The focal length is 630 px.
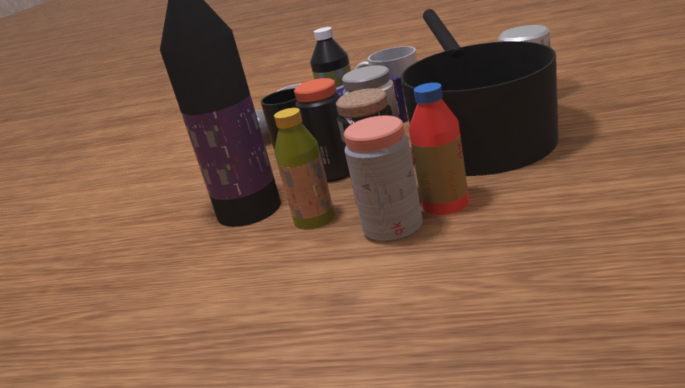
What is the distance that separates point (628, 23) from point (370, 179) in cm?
85.8

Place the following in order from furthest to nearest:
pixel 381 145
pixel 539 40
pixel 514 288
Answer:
pixel 539 40, pixel 381 145, pixel 514 288

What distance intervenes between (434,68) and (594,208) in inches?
13.43

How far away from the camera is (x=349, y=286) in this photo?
2.087 feet

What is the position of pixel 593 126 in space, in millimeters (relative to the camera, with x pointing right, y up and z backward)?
(340, 92, -852)

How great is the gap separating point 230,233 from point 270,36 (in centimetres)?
120.7

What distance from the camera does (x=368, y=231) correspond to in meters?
0.698

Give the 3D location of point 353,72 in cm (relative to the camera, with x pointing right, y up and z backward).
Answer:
(1.4, 16.1, -83.1)

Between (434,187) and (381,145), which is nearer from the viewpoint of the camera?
(381,145)

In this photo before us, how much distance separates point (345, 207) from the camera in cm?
79.3

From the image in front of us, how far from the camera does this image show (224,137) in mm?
753

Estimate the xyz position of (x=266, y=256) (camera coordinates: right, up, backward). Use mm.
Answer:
(-87, -72, -724)

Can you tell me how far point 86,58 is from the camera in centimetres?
223.1

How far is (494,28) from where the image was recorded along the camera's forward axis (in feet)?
4.658

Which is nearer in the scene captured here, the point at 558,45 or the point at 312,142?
the point at 312,142

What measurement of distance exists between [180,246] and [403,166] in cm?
31.4

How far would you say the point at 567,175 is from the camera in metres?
0.747

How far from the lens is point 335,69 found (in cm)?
103.1

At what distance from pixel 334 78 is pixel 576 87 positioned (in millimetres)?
386

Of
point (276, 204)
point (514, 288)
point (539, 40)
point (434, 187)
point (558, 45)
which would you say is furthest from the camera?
point (558, 45)

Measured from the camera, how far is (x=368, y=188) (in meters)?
0.665

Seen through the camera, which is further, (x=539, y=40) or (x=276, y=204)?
(x=539, y=40)

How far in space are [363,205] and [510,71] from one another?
36.5 cm
